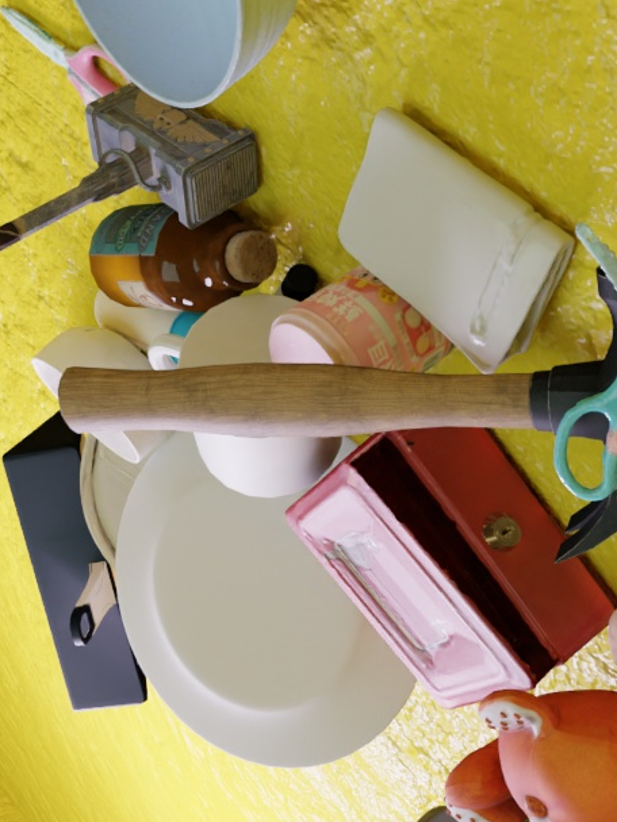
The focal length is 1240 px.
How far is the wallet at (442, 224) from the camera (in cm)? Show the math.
Edges: (356, 173), (542, 315)
True size ≈ 11.0 cm
Apparent size = sqrt((542 - 356)^2 + (315 - 173)^2) = 234 px
Depth = focal length * true size / apparent size = 1240 * 11.0 / 234 = 58.3 cm
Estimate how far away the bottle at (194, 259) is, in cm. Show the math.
Edges: (90, 247), (275, 266)
True size ≈ 11.4 cm
Apparent size = sqrt((275 - 90)^2 + (266 - 247)^2) = 186 px
Depth = focal length * true size / apparent size = 1240 * 11.4 / 186 = 76.0 cm
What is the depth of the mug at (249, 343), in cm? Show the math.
Edges: (229, 299), (293, 495)
True size ≈ 12.2 cm
Apparent size = sqrt((293 - 229)^2 + (495 - 299)^2) = 206 px
Depth = focal length * true size / apparent size = 1240 * 12.2 / 206 = 73.4 cm
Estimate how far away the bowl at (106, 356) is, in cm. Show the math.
Edges: (59, 334), (163, 439)
True size ≈ 10.4 cm
Apparent size = sqrt((163 - 59)^2 + (439 - 334)^2) = 148 px
Depth = focal length * true size / apparent size = 1240 * 10.4 / 148 = 87.1 cm
